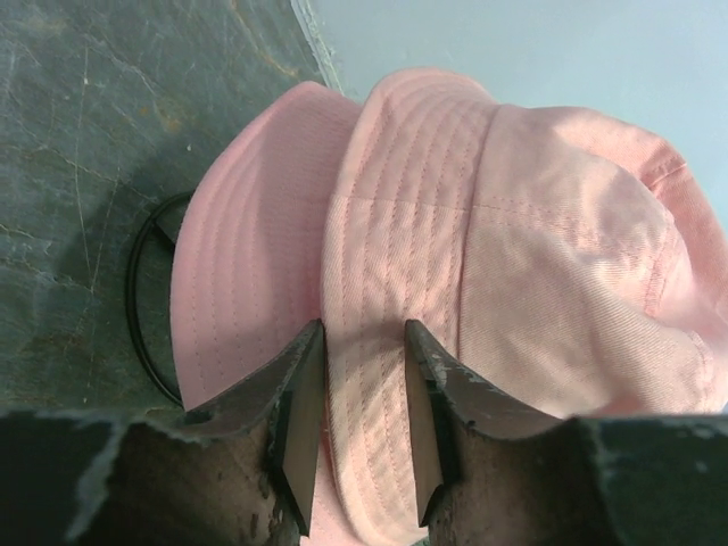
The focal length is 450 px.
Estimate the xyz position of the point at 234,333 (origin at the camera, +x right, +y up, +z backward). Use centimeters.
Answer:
(-4.7, -2.1, -15.2)

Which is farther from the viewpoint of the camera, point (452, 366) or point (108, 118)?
point (108, 118)

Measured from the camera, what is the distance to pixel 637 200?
169mm

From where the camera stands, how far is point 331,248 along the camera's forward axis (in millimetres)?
145

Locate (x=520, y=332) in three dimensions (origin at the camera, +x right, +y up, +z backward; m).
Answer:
(0.050, -0.020, -0.149)

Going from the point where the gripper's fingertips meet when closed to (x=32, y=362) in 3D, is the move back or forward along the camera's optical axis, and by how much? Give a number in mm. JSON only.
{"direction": "forward", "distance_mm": 33}

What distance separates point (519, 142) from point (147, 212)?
0.201 metres

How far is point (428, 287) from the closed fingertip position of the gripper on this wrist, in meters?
0.026

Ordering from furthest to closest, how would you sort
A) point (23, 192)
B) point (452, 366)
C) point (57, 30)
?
point (57, 30)
point (23, 192)
point (452, 366)

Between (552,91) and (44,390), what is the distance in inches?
21.85

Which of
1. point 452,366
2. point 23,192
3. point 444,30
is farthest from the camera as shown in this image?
point 444,30

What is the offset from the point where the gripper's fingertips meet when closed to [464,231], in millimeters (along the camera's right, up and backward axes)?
(34, 33, -2)

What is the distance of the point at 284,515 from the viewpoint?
67mm

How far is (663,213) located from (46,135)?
0.875ft

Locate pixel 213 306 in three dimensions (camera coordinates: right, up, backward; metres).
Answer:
(-0.055, -0.012, -0.154)

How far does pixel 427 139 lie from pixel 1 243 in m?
0.174

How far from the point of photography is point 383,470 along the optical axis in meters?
0.150

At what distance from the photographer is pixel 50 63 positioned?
0.206 m

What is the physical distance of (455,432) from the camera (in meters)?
0.062

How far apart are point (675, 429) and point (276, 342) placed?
0.431 ft

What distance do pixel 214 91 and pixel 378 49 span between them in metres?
0.251

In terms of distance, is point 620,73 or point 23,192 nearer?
point 23,192

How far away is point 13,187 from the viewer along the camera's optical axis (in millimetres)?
184

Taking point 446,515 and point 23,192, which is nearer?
point 446,515

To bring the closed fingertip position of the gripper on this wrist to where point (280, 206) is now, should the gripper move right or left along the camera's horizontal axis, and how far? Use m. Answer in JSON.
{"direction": "left", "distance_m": 0.031}

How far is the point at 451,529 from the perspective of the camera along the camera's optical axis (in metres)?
0.070

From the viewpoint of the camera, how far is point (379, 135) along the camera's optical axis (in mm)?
162
